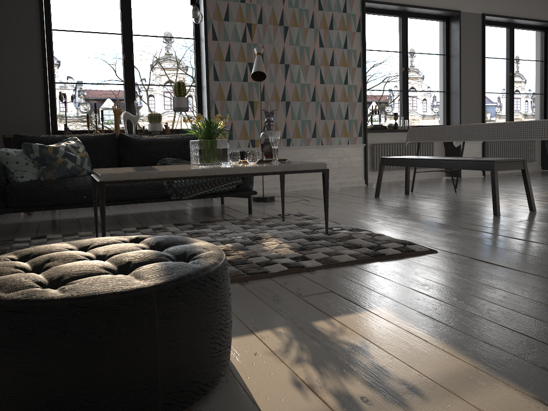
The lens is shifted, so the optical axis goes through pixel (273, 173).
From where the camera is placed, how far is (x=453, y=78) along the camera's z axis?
755cm

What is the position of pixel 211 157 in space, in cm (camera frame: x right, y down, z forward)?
(-41, -10, 312)

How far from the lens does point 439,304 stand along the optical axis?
186 cm

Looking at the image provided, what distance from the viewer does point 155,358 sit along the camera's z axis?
1059 mm

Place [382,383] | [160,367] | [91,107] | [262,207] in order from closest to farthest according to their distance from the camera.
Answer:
[160,367] → [382,383] → [262,207] → [91,107]

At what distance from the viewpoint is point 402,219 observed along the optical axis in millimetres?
3873

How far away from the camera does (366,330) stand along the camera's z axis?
1.62 meters

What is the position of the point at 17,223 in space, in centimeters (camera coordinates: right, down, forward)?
(-228, 45, 420)

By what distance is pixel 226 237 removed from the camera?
3259 millimetres

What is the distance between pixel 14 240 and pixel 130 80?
9.32 ft

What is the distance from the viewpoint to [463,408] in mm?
1139

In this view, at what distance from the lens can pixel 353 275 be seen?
2.29 metres

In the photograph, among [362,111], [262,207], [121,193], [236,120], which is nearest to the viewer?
[121,193]

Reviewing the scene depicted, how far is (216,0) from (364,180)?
3160mm

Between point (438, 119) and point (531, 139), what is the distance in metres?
45.4

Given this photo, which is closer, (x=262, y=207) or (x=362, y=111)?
(x=262, y=207)

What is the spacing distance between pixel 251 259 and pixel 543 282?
140cm

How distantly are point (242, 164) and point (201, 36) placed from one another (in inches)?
122

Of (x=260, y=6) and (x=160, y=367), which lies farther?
(x=260, y=6)

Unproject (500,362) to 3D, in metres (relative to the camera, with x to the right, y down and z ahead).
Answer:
(0.65, 0.55, 1.37)

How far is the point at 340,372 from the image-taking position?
1331 mm

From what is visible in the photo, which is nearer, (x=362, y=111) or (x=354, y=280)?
(x=354, y=280)

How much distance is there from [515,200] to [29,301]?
189 inches
